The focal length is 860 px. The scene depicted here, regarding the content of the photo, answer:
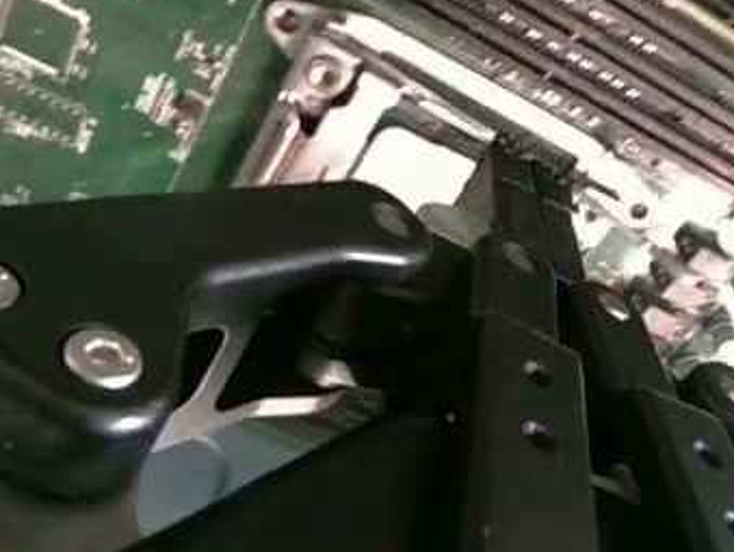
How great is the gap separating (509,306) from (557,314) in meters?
0.017

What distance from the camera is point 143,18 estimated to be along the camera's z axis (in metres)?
0.187

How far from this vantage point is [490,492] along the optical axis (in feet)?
0.236

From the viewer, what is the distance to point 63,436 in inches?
2.76

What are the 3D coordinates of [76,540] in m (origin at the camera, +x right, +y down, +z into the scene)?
(-0.023, 0.021, 0.071)

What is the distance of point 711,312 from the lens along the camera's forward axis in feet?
0.728

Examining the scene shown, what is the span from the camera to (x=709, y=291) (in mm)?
217

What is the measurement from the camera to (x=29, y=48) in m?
0.194

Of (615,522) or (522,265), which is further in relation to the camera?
(522,265)

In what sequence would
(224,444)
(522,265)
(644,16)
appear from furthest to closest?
(224,444) → (644,16) → (522,265)

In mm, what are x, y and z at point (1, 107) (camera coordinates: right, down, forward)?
(-83, -39, 202)

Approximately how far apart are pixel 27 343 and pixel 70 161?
14.6 cm

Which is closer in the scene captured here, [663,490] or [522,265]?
[663,490]

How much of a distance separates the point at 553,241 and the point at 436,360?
0.036 m

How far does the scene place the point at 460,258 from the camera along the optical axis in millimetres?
121

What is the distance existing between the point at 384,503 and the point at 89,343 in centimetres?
2.9

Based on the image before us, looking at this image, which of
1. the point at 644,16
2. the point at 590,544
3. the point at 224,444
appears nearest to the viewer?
the point at 590,544

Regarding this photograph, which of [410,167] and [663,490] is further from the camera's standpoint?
[410,167]

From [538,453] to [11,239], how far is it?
0.173 ft

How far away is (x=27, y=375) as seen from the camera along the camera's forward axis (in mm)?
71

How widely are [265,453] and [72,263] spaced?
0.578 feet

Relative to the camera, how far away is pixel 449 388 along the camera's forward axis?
95 millimetres

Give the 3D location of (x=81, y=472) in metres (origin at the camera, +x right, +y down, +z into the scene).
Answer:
(-0.023, 0.016, 0.073)
